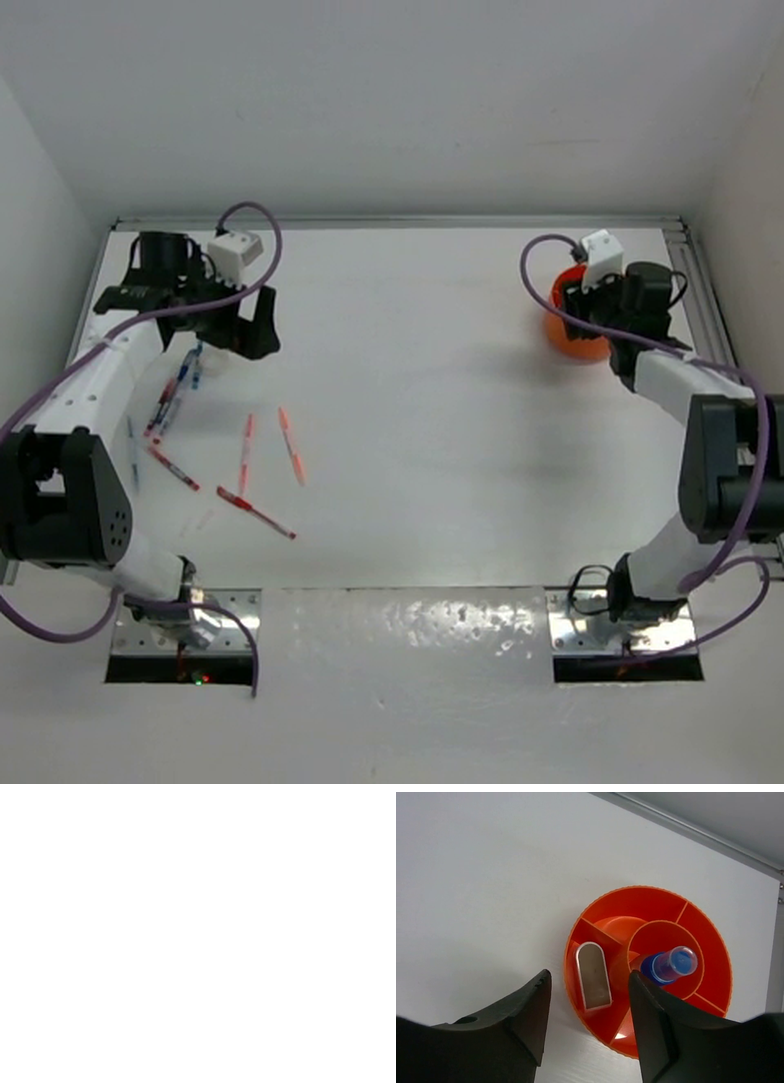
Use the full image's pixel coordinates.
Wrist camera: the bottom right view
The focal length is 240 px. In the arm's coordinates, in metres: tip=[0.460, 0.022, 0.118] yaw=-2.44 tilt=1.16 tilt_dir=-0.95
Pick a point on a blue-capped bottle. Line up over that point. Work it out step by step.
Blue-capped bottle: at (669, 965)
Going straight down, the gripper lands at: (578, 988)
Error right in the image ≈ 0.042 m
Error up in the image ≈ 0.004 m
Image right, in the arm's axes = (cos(yaw), sin(yaw)) = (cos(-2.44), sin(-2.44)) = (-0.764, -0.645)
Image up, in the arm's axes = (-sin(yaw), cos(yaw)) = (0.645, -0.764)
Move = error right * image right + error up * image up = 0.042 * (-0.764, -0.645) + 0.004 * (0.645, -0.764) = (-0.030, -0.030) m
Target = tip + move = (0.460, 0.022) + (-0.030, -0.030) = (0.430, -0.008) m
Distance to move = sqrt((-0.030)^2 + (-0.030)^2) = 0.042 m
Already lined up (within 0.02 m)? 0.042 >= 0.02, so no
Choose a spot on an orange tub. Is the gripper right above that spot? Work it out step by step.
Orange tub: at (638, 901)
Going straight down, the gripper lands at: (578, 988)
Error right in the image ≈ 0.059 m
Error up in the image ≈ 0.086 m
Image right, in the arm's axes = (cos(yaw), sin(yaw)) = (cos(-2.44), sin(-2.44)) = (-0.764, -0.645)
Image up, in the arm's axes = (-sin(yaw), cos(yaw)) = (0.645, -0.764)
Move = error right * image right + error up * image up = 0.059 * (-0.764, -0.645) + 0.086 * (0.645, -0.764) = (0.010, -0.104) m
Target = tip + move = (0.460, 0.022) + (0.010, -0.104) = (0.470, -0.082) m
Distance to move = sqrt(0.010^2 + (-0.104)^2) = 0.104 m
Lined up (within 0.02 m)? 0.104 >= 0.02, so no
